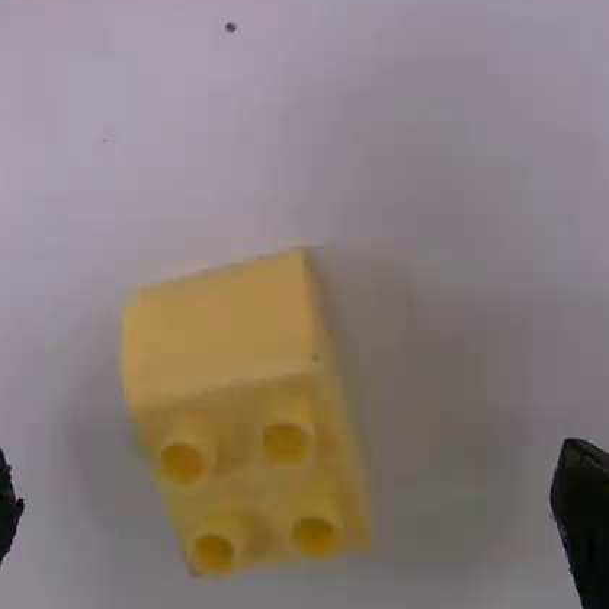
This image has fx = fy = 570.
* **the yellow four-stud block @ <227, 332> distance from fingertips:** 27 millimeters.
